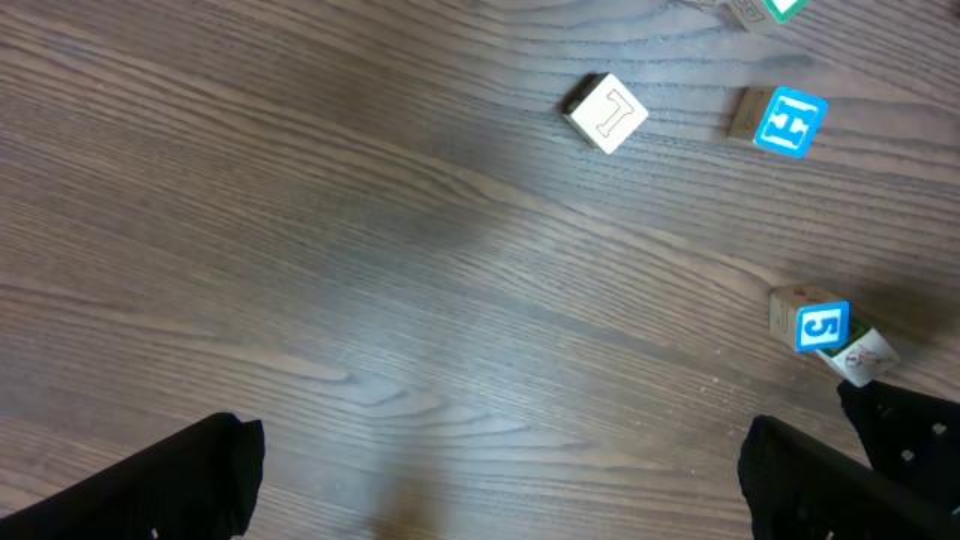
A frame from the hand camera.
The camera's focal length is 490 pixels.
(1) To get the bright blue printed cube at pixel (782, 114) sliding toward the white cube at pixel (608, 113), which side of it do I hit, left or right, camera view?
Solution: Right
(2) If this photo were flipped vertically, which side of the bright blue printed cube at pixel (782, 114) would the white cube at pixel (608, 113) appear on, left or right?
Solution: Left
